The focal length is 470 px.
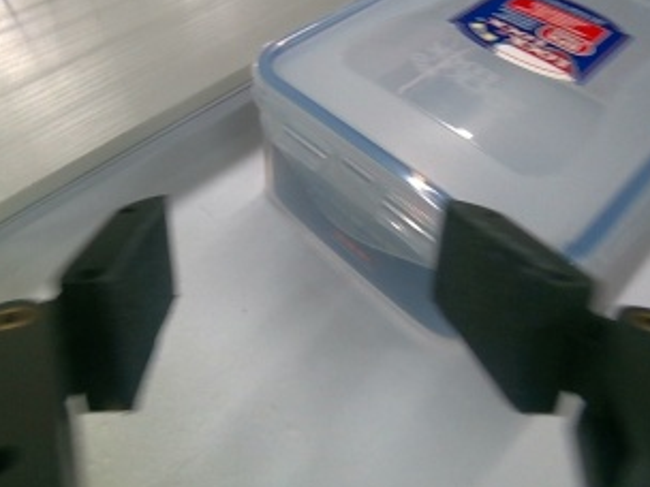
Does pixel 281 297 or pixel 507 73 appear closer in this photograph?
pixel 507 73

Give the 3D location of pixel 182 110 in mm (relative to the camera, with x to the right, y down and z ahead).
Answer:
(-71, -66, 224)

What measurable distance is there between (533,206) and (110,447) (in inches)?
5.87

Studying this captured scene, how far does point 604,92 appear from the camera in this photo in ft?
0.53

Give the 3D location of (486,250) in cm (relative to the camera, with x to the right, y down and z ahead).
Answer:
(2.9, 0.1, 8.9)

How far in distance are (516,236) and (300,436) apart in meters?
0.10

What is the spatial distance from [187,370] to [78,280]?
0.10 metres

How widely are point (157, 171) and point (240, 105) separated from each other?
0.06 metres

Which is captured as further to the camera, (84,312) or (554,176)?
(554,176)

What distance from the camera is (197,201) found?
0.21m

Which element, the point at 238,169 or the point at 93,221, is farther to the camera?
the point at 238,169

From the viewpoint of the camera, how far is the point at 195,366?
16.3 cm

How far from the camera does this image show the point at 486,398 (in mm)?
171

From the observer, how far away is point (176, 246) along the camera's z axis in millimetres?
191

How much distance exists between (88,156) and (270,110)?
94mm

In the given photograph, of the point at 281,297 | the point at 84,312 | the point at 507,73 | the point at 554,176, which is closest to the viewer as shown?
the point at 84,312

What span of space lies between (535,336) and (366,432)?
9.4 cm

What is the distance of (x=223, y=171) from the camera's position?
0.22 m

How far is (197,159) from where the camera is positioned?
0.727 feet

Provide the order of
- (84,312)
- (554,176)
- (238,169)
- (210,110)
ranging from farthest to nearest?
1. (210,110)
2. (238,169)
3. (554,176)
4. (84,312)

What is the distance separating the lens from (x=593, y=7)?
0.19 metres

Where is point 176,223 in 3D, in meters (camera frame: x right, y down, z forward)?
(-0.065, -0.009, 0.198)

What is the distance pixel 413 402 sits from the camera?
6.56 inches
